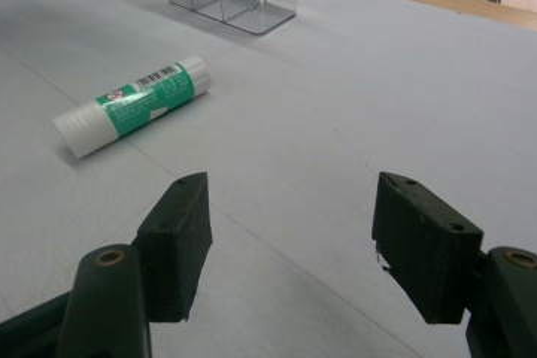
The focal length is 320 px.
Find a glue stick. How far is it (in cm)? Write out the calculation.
Pixel: (91, 126)
Edge pixels: (65, 139), (207, 68)
Size in the image = √((207 − 65)² + (139 − 68)²) = 159 px
Actual size ≈ 9.4 cm
Depth = focal length × actual size ÷ size in the image = 320 × 9.4 ÷ 159 = 18.9 cm
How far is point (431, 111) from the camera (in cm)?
21.1
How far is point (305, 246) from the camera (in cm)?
15.0
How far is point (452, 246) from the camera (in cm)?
6.7
